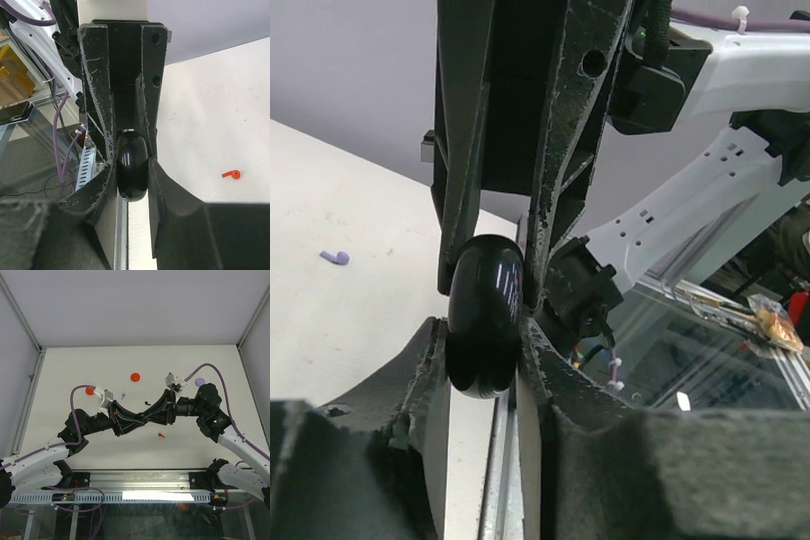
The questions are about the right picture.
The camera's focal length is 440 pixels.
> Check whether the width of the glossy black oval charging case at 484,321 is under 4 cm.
yes
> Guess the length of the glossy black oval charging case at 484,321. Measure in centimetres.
4.8 cm
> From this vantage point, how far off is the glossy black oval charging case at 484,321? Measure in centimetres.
11.4 cm
